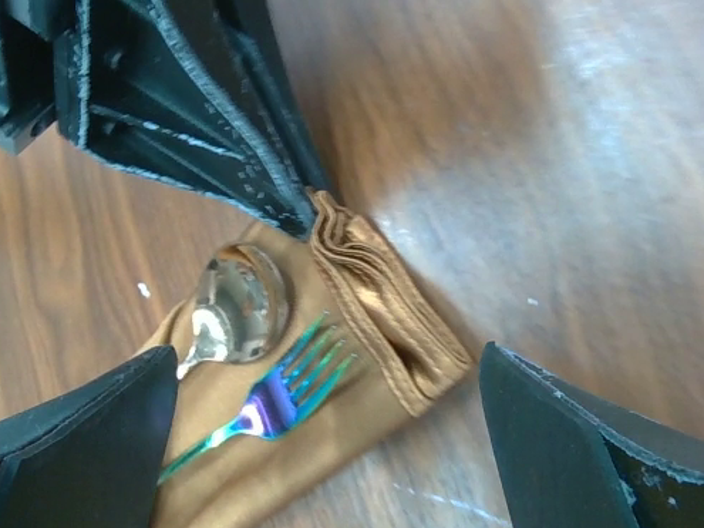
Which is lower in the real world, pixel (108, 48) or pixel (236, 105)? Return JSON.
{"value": "pixel (236, 105)"}

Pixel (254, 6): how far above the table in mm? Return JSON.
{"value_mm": 57}

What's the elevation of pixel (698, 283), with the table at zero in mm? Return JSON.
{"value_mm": 0}

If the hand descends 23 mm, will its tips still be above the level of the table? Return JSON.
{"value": true}

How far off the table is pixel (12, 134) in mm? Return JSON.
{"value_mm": 87}

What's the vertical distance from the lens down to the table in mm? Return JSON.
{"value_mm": 173}

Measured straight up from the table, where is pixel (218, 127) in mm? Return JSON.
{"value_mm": 50}

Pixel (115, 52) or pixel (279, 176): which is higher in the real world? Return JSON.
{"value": "pixel (115, 52)"}

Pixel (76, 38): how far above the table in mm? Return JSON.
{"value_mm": 91}

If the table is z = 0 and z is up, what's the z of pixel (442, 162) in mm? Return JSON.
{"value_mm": 0}

